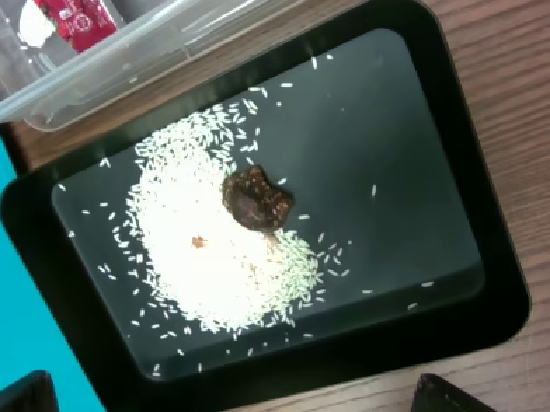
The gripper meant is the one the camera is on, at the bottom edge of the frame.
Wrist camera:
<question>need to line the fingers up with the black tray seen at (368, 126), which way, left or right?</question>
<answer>right</answer>
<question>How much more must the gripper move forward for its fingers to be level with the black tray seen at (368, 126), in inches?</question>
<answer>7.4 in</answer>
